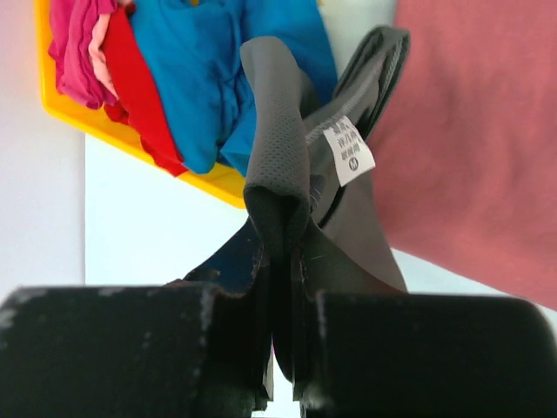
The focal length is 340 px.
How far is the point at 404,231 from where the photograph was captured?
285 millimetres

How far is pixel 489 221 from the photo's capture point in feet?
0.832

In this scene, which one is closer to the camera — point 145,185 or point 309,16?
point 309,16

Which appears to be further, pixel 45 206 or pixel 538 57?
pixel 45 206

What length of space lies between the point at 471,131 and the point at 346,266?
215 mm

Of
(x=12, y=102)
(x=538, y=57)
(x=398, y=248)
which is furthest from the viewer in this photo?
(x=12, y=102)

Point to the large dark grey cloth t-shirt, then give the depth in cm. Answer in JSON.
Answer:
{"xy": [277, 148], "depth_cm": 10.7}

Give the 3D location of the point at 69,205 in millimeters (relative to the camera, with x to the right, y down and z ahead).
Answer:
(-358, -9, 566)

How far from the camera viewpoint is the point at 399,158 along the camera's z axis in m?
0.275

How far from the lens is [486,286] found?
290mm

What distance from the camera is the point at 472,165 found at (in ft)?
0.820

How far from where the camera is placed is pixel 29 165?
492 mm

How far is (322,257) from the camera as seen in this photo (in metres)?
0.086

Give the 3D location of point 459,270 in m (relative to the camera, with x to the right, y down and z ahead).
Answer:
(0.146, 0.049, 0.277)

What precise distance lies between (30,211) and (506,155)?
2.014 feet

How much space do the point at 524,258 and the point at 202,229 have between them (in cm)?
33.4

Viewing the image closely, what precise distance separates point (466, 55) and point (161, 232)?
1.323ft

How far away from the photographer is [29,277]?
553 millimetres
